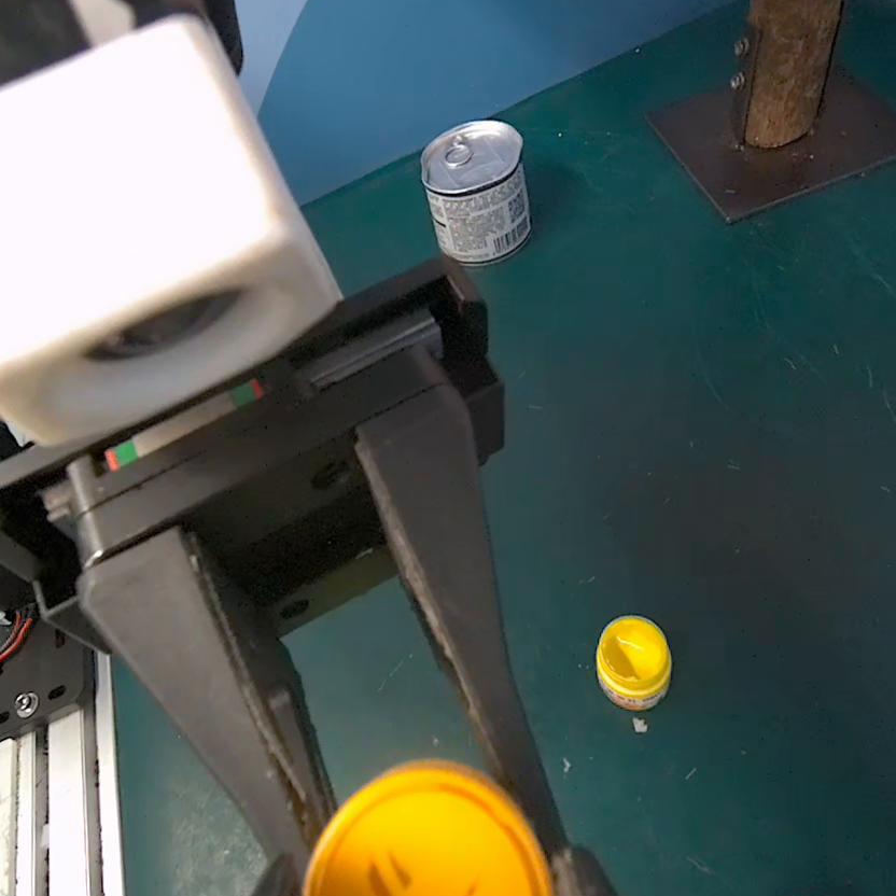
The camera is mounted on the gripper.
The breadth of the tin can seen at (474, 180) is about 6.8 cm.
Going straight from the tin can seen at (474, 180) to the lid seen at (424, 876) covers 48.6 cm.
Lengthwise, the tin can seen at (474, 180) comes in at around 9.8 cm.
Looking at the tin can seen at (474, 180) and the lid seen at (424, 876), the one further back is the tin can.
